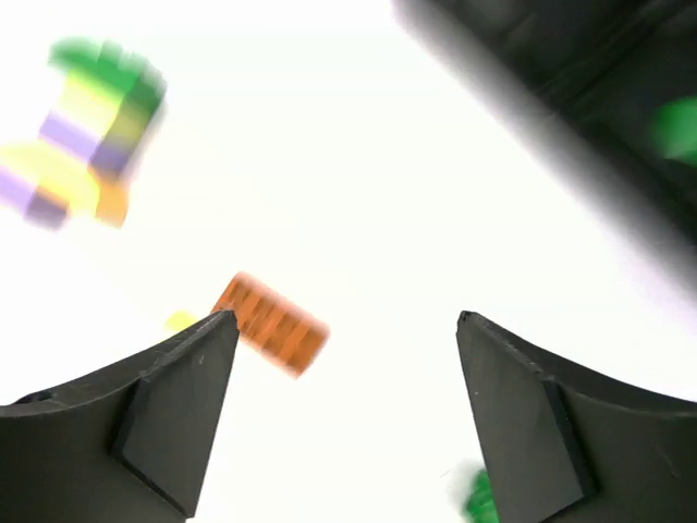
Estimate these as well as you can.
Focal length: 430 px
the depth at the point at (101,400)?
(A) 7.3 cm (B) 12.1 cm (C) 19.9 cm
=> (A) 7.3 cm
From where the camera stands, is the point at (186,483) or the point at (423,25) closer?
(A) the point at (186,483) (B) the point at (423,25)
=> (A) the point at (186,483)
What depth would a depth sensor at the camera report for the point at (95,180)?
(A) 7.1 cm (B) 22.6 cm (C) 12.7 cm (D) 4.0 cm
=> (B) 22.6 cm
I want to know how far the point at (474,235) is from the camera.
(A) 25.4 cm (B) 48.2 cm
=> (A) 25.4 cm
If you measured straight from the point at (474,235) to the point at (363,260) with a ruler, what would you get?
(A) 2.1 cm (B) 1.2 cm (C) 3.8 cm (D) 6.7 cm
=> (D) 6.7 cm
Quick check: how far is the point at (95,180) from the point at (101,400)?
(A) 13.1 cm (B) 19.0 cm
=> (B) 19.0 cm
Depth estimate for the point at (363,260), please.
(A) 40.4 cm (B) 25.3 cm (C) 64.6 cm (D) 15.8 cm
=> (B) 25.3 cm
